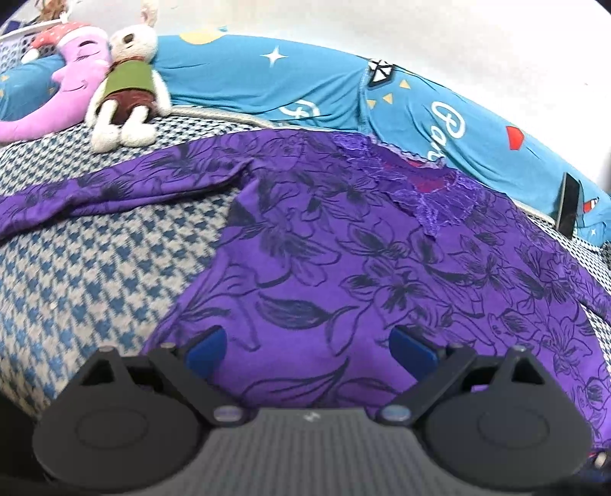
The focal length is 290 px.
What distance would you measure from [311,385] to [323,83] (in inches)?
19.64

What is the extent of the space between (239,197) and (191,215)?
2.08 inches

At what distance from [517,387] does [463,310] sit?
19.8 cm

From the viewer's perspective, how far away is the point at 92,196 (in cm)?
20.7

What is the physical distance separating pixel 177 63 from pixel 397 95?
44.8cm

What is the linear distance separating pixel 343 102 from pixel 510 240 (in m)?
0.375

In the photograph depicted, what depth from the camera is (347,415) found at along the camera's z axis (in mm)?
61

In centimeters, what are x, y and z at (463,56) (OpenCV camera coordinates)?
(33.8, -46.3, 44.3)

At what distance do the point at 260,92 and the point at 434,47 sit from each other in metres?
0.394

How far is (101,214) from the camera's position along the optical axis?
0.756 feet

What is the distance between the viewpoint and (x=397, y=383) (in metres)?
0.166

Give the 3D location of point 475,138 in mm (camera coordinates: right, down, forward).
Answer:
(335, -255, 473)

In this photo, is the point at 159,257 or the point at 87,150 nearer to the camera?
the point at 159,257

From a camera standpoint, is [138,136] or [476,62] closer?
[138,136]

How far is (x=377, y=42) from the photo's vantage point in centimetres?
46.4

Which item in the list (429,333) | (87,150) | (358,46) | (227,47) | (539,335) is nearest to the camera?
(429,333)

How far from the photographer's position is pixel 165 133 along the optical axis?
1.252 feet

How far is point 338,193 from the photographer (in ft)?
1.067

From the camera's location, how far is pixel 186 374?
0.075 metres

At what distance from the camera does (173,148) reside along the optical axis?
0.317 metres

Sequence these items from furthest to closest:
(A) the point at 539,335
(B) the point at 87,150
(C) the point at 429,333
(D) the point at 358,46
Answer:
(D) the point at 358,46 > (B) the point at 87,150 > (A) the point at 539,335 > (C) the point at 429,333

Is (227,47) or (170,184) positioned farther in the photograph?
(227,47)

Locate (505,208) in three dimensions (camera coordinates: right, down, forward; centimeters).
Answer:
(34.6, -9.9, 41.7)
